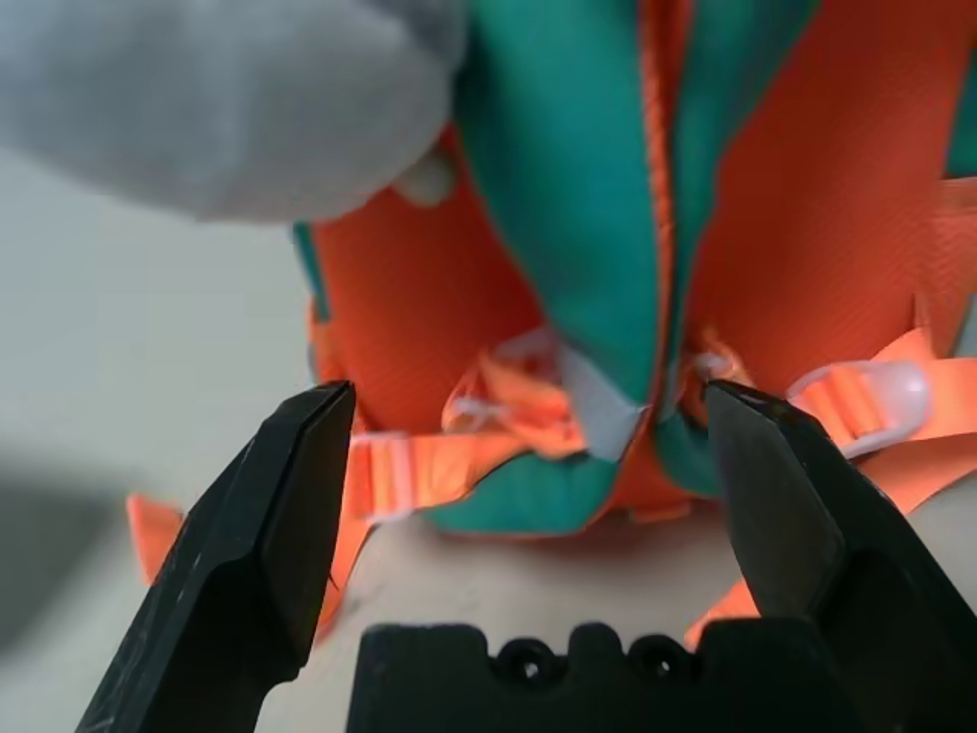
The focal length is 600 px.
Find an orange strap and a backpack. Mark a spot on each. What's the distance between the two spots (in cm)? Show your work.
Orange strap: at (913, 469), depth ≈ 23.1 cm
Backpack: at (568, 286), depth ≈ 14.2 cm
Difference in the image plane ≈ 15.9 cm
Depth difference = 23.1 - 14.2 = 8.9 cm
Distance = sqrt(difference in the image plane^2 + depth difference^2) = sqrt(15.9^2 + 8.9^2) = 18.2 cm
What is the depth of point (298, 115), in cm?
10.4
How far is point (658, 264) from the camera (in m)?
0.129
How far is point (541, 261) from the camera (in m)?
0.142
